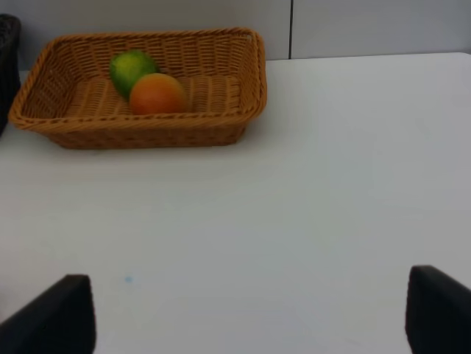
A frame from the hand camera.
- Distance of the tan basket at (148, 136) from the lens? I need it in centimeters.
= 52.3
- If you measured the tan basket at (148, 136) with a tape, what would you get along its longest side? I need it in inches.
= 11.6
